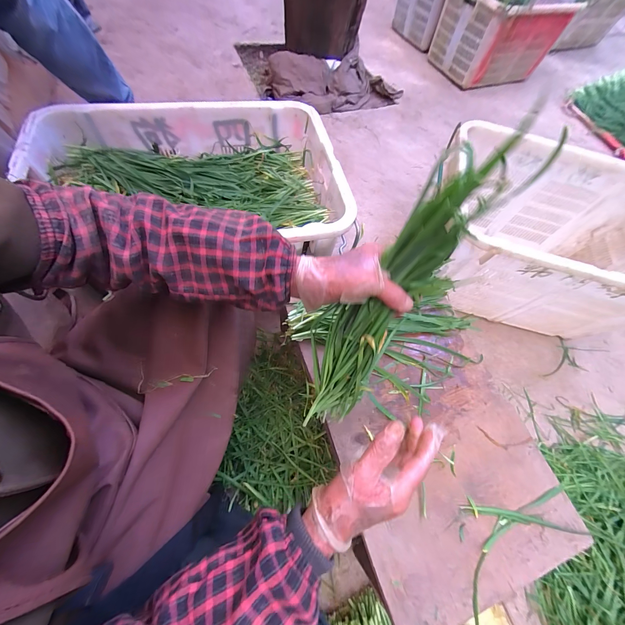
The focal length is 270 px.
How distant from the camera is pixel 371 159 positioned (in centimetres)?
116.2

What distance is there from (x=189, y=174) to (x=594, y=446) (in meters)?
1.303

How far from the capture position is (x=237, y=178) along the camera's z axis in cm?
71.9

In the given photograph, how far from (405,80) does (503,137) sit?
0.876 meters

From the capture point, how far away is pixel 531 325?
84.0cm

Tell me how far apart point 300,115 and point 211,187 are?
304 millimetres

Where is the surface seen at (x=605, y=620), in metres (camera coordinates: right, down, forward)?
(0.626, 0.658, 0.573)

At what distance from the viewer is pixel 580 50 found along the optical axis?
1.576 metres

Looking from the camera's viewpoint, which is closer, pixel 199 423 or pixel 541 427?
pixel 199 423

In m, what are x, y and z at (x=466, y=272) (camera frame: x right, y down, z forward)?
(0.402, -0.104, 0.699)

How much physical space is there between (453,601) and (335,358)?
1.291 feet

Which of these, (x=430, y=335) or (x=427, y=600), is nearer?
(x=427, y=600)

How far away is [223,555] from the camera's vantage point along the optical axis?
0.264m

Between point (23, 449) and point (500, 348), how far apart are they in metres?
1.034

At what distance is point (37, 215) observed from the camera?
24.2 cm

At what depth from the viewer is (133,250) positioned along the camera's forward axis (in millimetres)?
282

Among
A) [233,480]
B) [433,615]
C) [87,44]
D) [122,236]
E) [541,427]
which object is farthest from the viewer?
[541,427]

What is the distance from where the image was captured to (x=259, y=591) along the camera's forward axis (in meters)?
0.223

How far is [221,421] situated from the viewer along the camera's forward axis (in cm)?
44.6

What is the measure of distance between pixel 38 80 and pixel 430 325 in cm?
166.8

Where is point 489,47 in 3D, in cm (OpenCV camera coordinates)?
(83.1, -124.3, 125.9)

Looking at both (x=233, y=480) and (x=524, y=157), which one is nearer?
(x=233, y=480)

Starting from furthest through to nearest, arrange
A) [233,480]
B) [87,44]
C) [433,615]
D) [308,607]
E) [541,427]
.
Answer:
[541,427] → [87,44] → [233,480] → [433,615] → [308,607]
